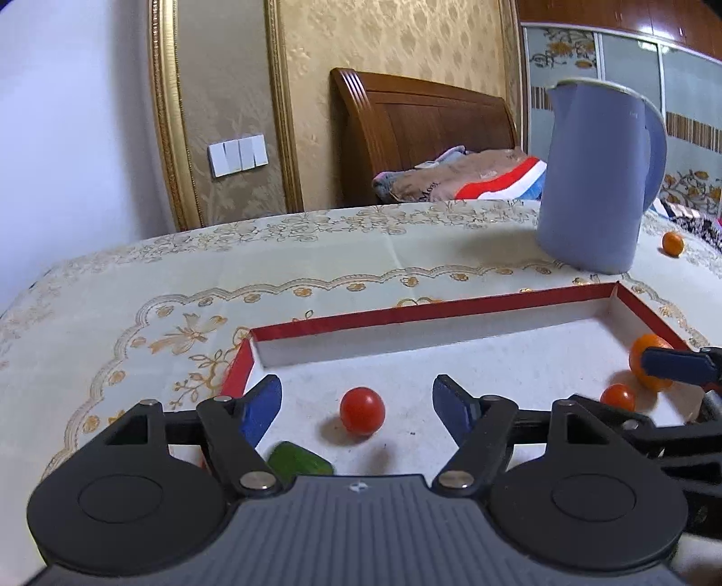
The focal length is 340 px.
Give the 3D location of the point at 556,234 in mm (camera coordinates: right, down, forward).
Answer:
(245, -80, 361)

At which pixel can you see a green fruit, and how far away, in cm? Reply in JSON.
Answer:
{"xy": [299, 459], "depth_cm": 14.2}

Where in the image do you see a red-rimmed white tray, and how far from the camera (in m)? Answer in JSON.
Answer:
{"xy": [406, 313], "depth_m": 0.232}

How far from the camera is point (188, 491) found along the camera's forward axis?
0.05 m

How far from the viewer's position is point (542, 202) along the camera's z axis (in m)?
0.38

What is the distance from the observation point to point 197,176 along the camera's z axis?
749mm

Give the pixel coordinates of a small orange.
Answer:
(672, 244)

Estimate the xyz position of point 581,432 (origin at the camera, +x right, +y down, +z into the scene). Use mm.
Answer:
(63, 37, 75)

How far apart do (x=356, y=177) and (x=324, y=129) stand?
0.683ft

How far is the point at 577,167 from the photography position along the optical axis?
30.9 cm

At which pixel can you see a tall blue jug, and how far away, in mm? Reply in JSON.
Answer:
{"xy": [595, 180], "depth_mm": 299}

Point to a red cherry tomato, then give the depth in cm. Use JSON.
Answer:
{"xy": [363, 409], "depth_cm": 17.3}

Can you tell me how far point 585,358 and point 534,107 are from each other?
364.3 centimetres

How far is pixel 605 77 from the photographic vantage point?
6.700 ft

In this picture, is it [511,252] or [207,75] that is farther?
[207,75]

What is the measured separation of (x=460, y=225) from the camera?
1.535ft

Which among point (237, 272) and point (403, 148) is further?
point (403, 148)

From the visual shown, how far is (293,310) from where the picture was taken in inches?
12.02

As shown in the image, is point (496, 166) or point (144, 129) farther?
point (496, 166)

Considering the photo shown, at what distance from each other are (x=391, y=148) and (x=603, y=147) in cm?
98.3

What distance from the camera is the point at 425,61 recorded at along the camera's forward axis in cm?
135.5

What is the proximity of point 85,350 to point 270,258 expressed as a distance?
249 mm
